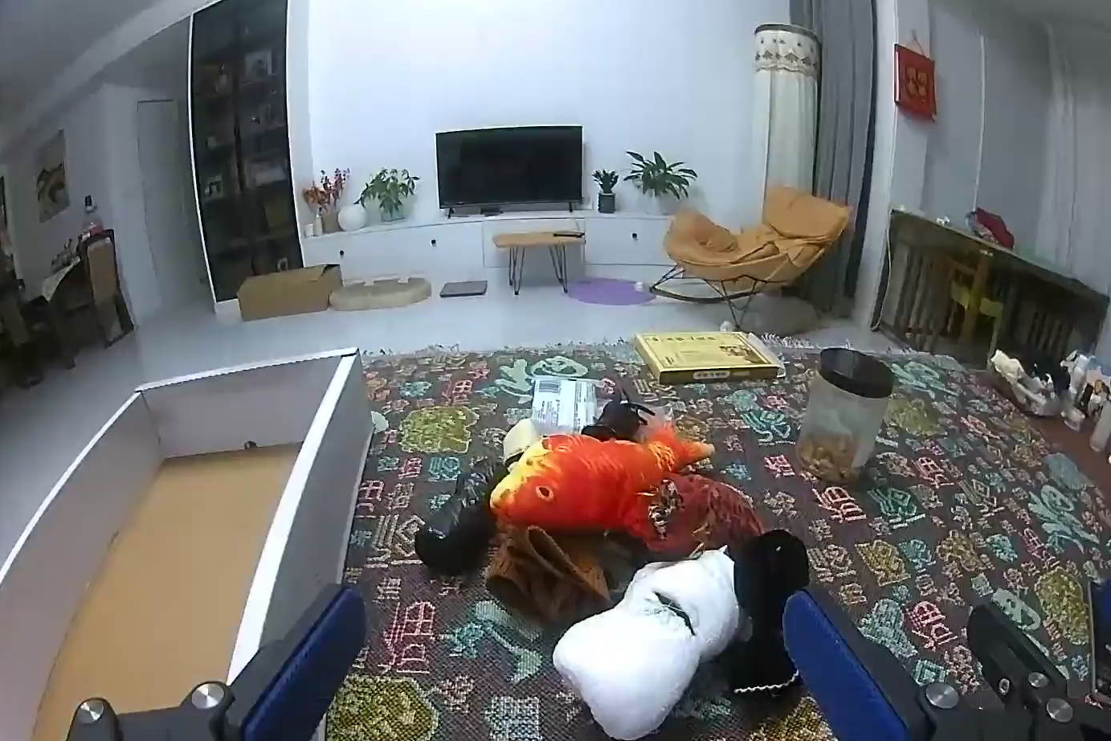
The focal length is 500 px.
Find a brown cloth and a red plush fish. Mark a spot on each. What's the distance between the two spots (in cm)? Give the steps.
Brown cloth: pixel (545, 576), depth ≈ 30.8 cm
Red plush fish: pixel (571, 482), depth ≈ 31.5 cm
Gap in the image plane ≈ 6.2 cm
Depth gap = 31.5 - 30.8 = 0.7 cm
Total distance = √(gap in the image plane² + depth gap²) = √(6.2² + 0.7²) = 6.2 cm
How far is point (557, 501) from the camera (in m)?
0.301
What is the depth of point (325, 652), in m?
0.084
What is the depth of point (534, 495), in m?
0.293
